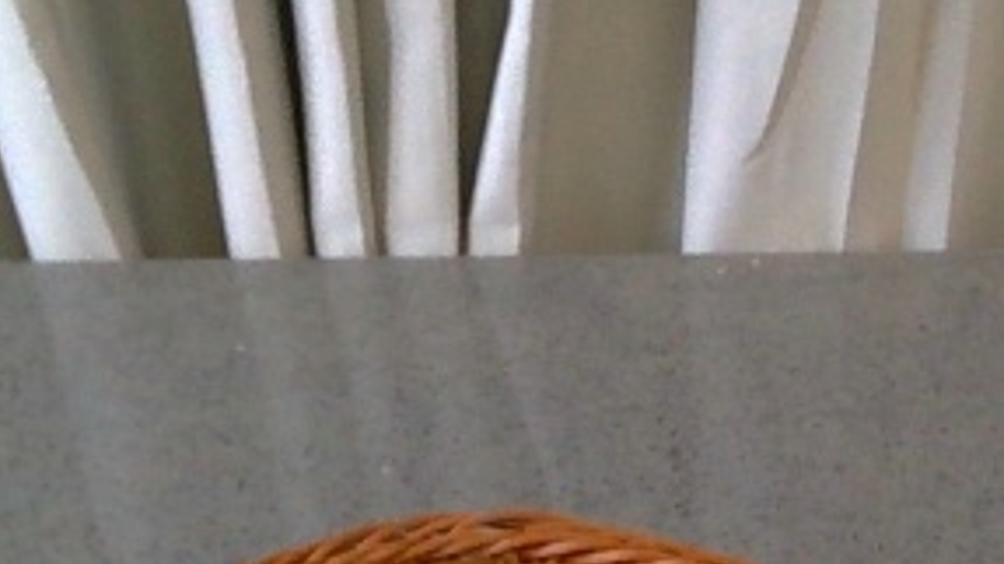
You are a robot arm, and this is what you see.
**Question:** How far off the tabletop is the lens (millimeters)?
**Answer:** 307 mm

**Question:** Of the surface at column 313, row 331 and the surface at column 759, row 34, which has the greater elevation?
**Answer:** the surface at column 759, row 34

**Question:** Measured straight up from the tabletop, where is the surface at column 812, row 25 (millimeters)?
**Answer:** 115 mm

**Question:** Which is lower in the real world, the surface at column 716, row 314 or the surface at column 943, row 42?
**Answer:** the surface at column 716, row 314

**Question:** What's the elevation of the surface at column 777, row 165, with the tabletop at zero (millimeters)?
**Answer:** 49 mm

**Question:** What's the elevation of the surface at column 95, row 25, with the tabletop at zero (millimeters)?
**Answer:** 110 mm

